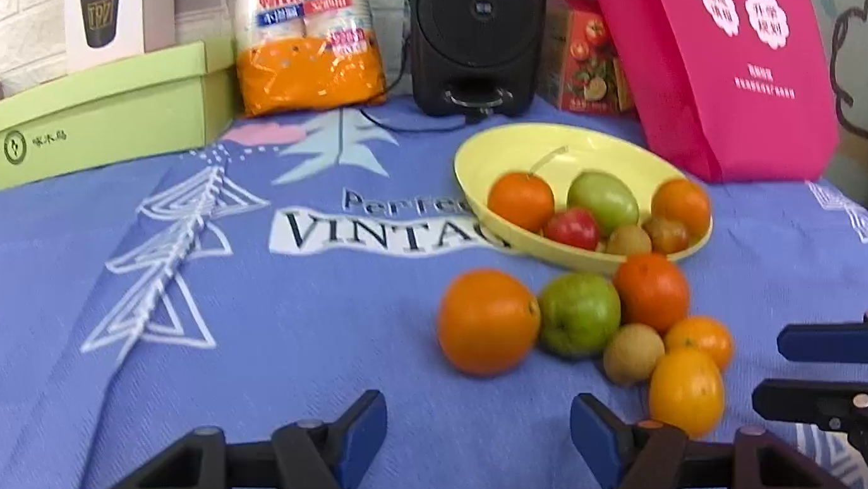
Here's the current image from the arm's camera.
I'd like to know the width of the large orange at pixel (489, 316). Answer in centimetres. Number only.

4.0

Is the yellow bowl or the green fruit at pixel (580, 305) the nearer one?

green fruit

The large orange at pixel (489, 316) — depth in centimetres? Number only.

17.7

Judging from the image, how far is the yellow bowl at pixel (499, 150) from the green fruit at pixel (580, 305) in centimetres? Number only.

20.2

